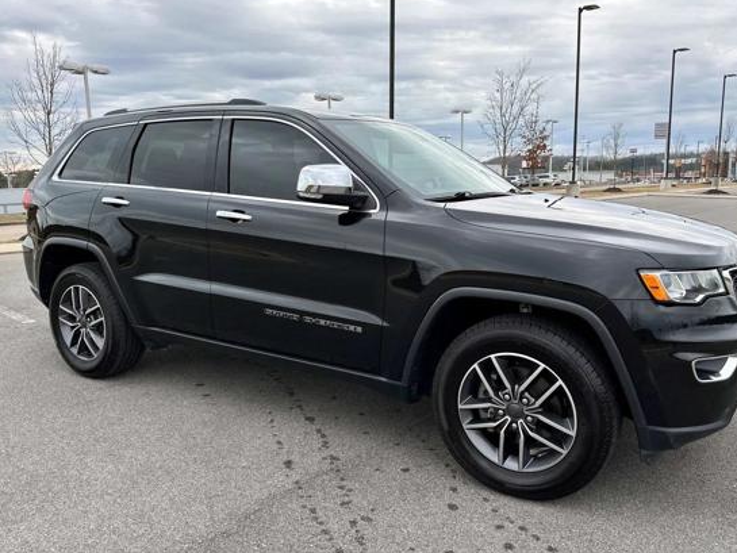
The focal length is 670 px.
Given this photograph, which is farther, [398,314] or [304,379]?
[304,379]

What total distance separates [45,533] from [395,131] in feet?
9.20

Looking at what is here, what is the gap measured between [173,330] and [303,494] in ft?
5.19

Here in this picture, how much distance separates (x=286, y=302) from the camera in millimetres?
3580

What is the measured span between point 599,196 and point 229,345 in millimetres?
31915

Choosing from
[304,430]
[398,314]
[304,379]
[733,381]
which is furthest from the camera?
[304,379]

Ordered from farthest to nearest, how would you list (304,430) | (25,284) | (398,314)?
1. (25,284)
2. (304,430)
3. (398,314)

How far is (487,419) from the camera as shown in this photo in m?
3.13

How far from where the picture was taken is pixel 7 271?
32.8 ft

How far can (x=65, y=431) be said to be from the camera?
3.83 meters

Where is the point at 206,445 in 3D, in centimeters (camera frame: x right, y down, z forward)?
(-88, 92, 363)

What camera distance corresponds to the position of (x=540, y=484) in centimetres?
297

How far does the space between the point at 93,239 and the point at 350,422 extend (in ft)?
6.93

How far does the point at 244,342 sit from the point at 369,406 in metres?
0.91

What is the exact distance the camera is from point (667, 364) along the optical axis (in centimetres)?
267

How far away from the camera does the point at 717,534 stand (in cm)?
274

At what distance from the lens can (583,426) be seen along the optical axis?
9.28 feet

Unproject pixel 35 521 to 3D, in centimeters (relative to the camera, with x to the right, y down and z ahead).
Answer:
(-143, 105, 289)

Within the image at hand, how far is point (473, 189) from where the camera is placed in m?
3.84

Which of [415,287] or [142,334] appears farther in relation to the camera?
[142,334]

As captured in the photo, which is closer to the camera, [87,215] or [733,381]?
[733,381]

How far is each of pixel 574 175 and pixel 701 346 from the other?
29020 millimetres

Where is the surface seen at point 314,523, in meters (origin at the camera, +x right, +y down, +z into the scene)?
(-0.23, 1.06, 2.85)
